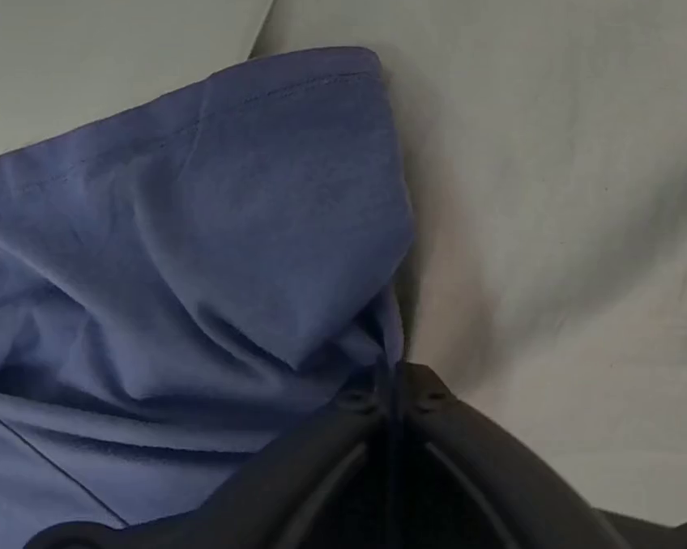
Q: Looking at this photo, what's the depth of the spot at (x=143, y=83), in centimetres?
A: 15.1 cm
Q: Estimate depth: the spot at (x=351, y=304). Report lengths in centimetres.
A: 13.2 cm
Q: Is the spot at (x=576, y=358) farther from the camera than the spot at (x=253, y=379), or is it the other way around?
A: the spot at (x=253, y=379)
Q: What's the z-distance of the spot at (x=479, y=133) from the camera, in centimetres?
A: 12.5 cm
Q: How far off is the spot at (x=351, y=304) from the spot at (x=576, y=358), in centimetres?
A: 6.4 cm
